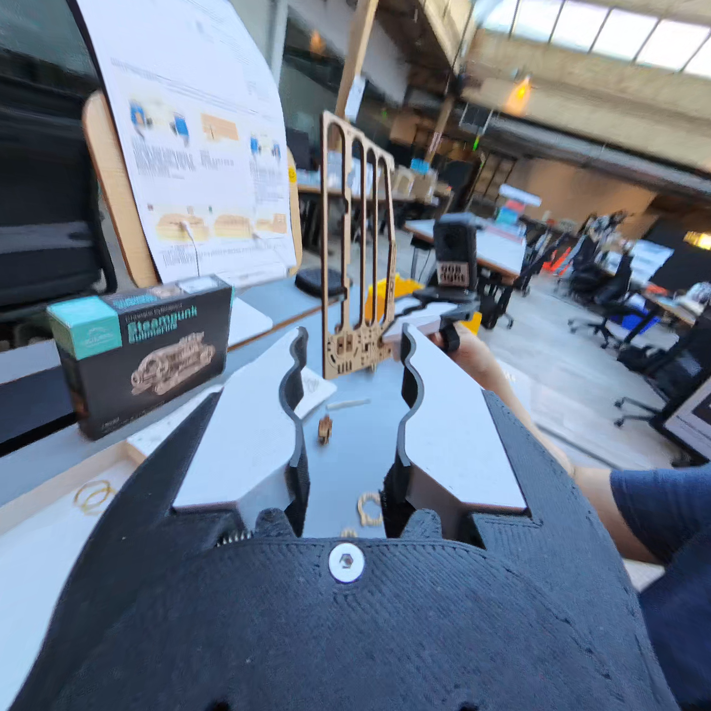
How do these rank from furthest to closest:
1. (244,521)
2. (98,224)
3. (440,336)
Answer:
(98,224), (440,336), (244,521)

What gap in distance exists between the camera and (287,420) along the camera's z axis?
0.083 meters

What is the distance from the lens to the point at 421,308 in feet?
1.051

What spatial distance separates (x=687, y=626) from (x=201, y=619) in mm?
443

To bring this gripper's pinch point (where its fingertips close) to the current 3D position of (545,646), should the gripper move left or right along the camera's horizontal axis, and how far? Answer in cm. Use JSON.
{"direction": "right", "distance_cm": 2.7}

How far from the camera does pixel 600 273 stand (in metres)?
4.980

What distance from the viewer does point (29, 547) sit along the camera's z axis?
0.885ft

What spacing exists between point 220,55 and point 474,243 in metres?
0.450

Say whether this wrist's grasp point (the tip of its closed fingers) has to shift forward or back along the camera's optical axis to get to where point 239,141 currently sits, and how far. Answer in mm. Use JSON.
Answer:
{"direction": "forward", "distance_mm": 306}

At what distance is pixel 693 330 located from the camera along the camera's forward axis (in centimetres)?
207.9

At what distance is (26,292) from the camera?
988mm

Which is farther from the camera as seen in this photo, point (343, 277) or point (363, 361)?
point (363, 361)

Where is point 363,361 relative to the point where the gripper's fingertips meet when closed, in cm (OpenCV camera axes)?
(0.7, 1.9, 9.3)

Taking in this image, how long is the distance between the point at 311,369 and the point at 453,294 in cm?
33.8

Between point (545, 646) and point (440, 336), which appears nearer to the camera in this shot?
point (545, 646)

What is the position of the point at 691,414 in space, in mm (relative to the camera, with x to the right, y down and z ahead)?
(905, 159, 804)

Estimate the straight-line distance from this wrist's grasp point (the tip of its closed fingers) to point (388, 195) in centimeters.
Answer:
14.3

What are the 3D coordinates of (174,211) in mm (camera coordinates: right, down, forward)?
(-243, -193, 400)

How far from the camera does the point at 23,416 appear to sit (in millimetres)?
359

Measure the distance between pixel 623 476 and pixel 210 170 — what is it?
0.713m

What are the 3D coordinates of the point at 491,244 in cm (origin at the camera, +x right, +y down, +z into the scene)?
(109.9, -89.8, 241.5)

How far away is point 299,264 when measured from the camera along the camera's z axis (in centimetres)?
63.5

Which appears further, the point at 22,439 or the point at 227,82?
the point at 227,82

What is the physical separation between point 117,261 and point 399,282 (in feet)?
7.654

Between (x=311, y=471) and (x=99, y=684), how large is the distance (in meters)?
0.398

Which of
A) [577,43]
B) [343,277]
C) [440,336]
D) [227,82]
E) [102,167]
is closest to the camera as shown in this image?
[343,277]

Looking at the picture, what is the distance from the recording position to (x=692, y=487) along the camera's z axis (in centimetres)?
33.2
